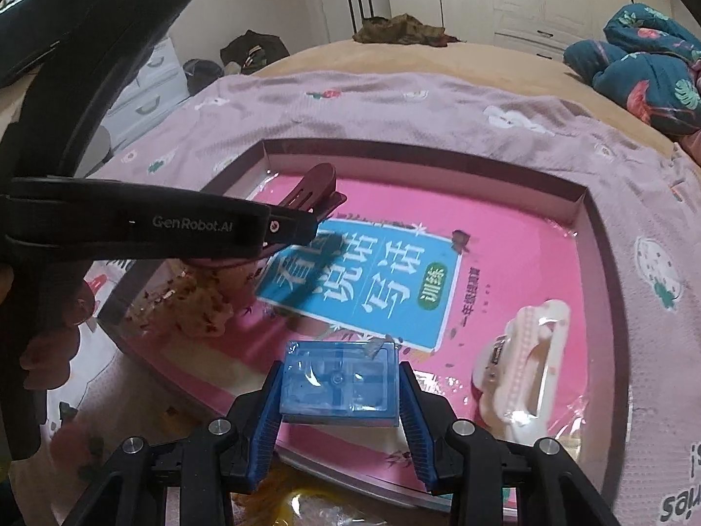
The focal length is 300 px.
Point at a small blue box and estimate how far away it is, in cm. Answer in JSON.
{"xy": [334, 383], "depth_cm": 10.2}
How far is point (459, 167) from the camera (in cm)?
21.1
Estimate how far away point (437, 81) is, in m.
0.381
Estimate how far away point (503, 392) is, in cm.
11.0
